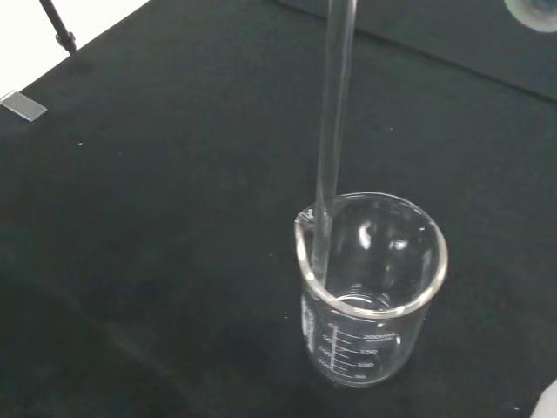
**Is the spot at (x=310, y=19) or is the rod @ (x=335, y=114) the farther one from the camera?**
It would be the spot at (x=310, y=19).

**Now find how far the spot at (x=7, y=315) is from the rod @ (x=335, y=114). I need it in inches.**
Estimated: 11 inches.

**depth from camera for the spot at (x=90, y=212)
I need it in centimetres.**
Roughly 39 centimetres.

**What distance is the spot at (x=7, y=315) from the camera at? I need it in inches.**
Depth: 13 inches.

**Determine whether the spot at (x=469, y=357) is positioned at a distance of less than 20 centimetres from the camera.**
No.

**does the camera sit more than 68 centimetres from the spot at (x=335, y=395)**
No.

